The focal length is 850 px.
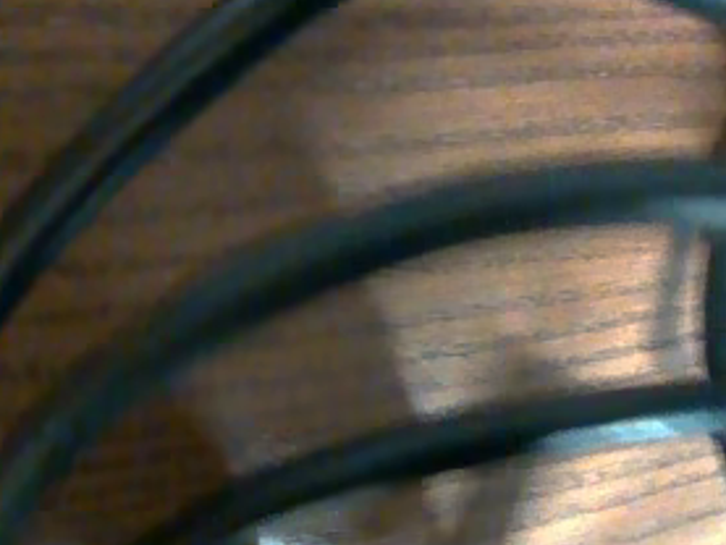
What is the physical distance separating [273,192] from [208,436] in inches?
1.05

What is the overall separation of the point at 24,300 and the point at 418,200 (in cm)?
4.1

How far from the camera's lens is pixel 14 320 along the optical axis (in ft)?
0.258

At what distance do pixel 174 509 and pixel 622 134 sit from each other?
0.219 ft

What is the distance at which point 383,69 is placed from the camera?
0.088m

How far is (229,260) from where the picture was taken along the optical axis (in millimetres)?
86

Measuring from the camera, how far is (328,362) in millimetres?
94

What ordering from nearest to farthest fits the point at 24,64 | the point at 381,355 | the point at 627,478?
the point at 24,64, the point at 381,355, the point at 627,478

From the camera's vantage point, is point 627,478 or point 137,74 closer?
point 137,74

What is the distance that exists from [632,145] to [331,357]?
1.74 inches

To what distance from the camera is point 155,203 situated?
8.2 centimetres

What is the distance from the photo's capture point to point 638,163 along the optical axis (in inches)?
4.03

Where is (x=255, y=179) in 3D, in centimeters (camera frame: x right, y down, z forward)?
(-1.1, -0.9, 8.5)

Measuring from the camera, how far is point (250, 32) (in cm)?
8.1

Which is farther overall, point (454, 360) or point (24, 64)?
point (454, 360)

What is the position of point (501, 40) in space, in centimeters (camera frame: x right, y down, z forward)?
(1.5, -2.5, 9.2)

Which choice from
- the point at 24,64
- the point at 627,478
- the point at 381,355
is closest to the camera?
the point at 24,64

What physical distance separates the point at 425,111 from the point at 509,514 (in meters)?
0.053

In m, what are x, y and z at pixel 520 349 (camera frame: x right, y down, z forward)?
(0.019, 0.009, 0.104)

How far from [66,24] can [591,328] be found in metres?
0.070

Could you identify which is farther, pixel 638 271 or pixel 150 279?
pixel 638 271

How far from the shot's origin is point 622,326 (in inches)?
4.29

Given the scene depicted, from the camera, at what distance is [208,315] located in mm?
86
